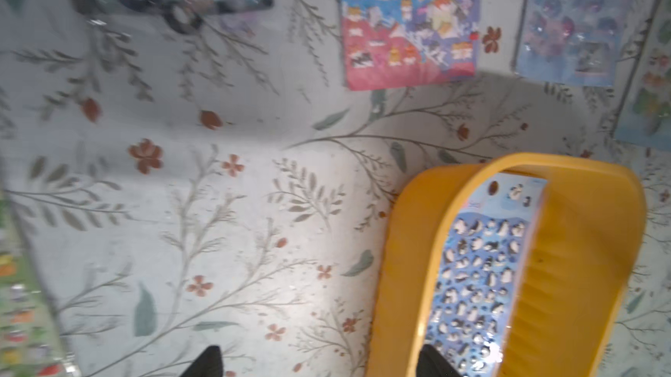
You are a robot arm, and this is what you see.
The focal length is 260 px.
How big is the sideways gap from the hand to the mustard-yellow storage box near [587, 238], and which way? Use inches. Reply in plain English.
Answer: The TCP must translate sideways to align with the mustard-yellow storage box near [587, 238], by 7.8 inches to the right.
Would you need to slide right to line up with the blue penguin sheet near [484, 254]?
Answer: Yes.
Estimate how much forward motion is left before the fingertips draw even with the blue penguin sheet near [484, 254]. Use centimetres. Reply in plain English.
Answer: The remaining forward travel before the fingers are even with the blue penguin sheet near [484, 254] is 10.1 centimetres.
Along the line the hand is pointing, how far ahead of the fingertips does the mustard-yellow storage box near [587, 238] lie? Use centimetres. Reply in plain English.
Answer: Looking down the gripper's axis, the fingertips are behind the mustard-yellow storage box near [587, 238] by 9.9 centimetres.
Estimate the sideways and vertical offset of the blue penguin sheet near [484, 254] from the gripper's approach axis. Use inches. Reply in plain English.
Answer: The in-plane displacement from the gripper axis to the blue penguin sheet near [484, 254] amounts to 5.0 inches to the right and 1.1 inches down.
